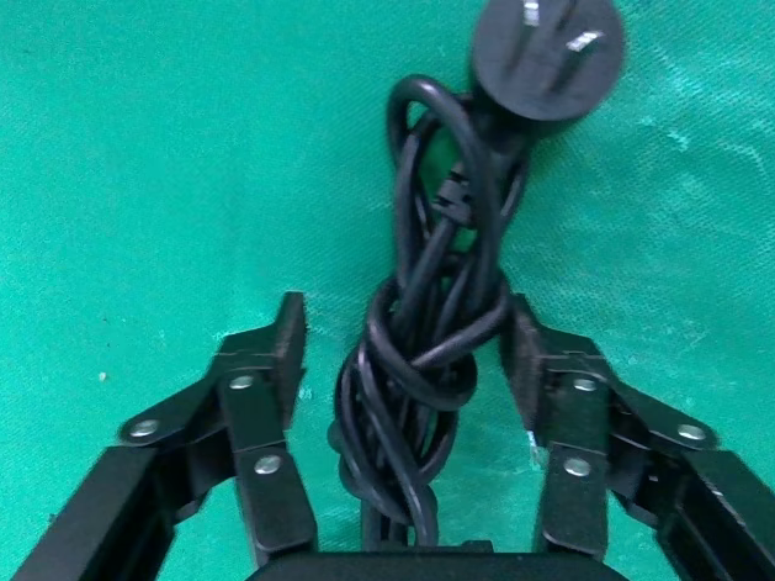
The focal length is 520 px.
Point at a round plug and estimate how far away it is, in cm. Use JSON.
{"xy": [548, 56], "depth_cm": 12.0}
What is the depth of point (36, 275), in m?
0.181
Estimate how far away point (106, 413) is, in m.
0.190
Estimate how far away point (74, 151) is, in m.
0.170
